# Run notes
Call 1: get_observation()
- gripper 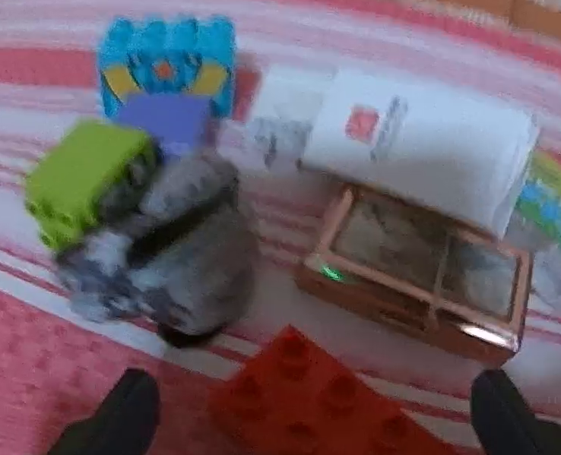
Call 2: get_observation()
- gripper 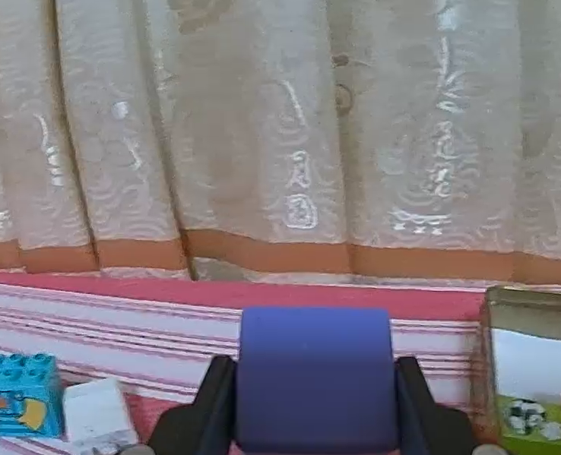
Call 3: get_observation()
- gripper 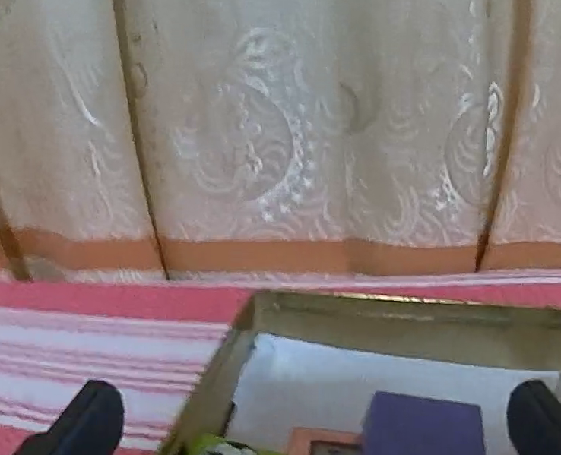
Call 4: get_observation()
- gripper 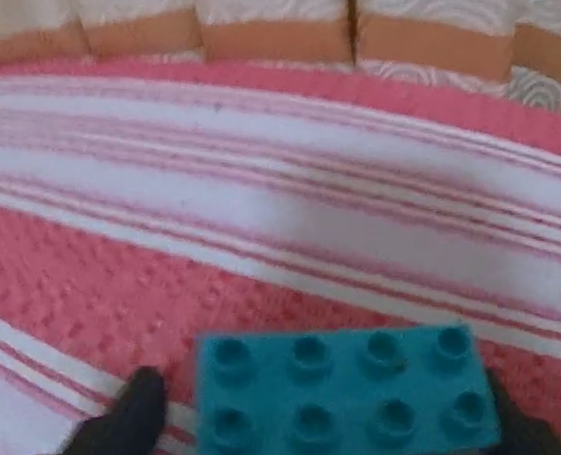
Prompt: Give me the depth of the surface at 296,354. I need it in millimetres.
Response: 99 mm

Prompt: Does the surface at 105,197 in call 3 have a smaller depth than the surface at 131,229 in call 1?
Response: no

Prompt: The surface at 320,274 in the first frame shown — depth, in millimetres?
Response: 131 mm

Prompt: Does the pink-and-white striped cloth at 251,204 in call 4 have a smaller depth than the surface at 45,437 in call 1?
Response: no

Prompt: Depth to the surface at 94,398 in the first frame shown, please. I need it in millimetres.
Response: 116 mm

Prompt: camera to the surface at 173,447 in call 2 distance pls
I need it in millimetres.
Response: 83 mm

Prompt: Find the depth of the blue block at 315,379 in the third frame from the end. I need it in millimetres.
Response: 107 mm

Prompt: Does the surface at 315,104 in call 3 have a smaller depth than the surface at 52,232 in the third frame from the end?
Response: yes

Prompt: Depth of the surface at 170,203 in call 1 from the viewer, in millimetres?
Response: 122 mm

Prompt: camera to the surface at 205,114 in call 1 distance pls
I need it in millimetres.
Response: 184 mm

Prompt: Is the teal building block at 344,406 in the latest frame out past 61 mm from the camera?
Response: yes

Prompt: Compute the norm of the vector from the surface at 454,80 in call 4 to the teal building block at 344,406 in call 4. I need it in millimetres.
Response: 215 mm

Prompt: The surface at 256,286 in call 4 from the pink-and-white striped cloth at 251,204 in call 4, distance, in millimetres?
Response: 42 mm

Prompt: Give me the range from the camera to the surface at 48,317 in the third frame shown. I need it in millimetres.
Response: 323 mm

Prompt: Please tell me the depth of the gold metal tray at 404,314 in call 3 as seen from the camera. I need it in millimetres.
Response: 251 mm

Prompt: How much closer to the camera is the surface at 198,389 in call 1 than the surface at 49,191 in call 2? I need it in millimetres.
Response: 289 mm

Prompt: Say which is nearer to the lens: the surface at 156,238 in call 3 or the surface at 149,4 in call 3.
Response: the surface at 149,4 in call 3

